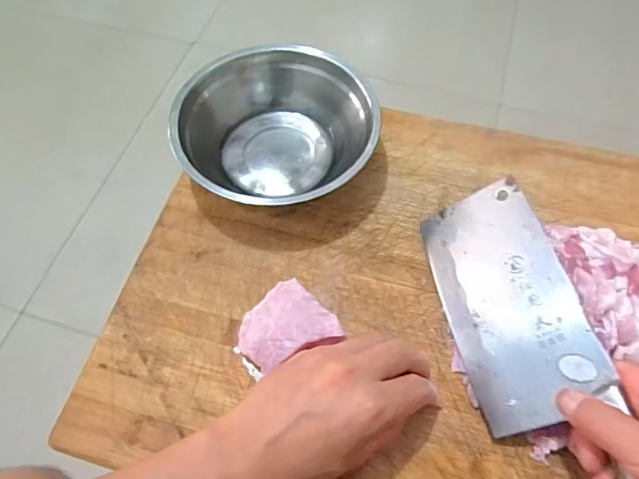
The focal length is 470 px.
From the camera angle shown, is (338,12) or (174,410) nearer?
(174,410)

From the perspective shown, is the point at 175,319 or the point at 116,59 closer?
the point at 175,319

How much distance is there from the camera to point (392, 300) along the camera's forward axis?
39.6cm

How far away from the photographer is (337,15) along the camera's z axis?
1255mm

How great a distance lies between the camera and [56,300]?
0.905m

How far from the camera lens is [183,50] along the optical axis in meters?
1.219

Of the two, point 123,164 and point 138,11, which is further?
point 138,11

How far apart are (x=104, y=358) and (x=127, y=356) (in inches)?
0.72

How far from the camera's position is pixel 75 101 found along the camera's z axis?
110.8 centimetres

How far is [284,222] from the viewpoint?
427 millimetres

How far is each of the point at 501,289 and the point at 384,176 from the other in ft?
0.508

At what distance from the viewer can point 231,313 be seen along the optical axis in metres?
0.388

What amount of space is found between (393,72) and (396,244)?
88.0 cm

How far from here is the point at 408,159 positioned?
0.469m

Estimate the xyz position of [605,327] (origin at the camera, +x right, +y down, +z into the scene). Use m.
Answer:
(0.209, 0.065, 0.352)

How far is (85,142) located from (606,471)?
3.729ft

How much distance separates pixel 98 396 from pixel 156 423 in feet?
0.169

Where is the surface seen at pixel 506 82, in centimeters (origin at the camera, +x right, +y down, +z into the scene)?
(47.3, -39.8, 121.4)

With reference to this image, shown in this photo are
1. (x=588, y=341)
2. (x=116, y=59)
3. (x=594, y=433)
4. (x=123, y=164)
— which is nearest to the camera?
(x=594, y=433)

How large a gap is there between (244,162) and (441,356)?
0.254 metres

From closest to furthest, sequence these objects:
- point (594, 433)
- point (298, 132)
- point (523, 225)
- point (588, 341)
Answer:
point (594, 433)
point (588, 341)
point (523, 225)
point (298, 132)

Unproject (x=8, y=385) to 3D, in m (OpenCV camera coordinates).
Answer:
(-0.579, 0.272, 0.849)

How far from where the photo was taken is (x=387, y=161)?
464 millimetres
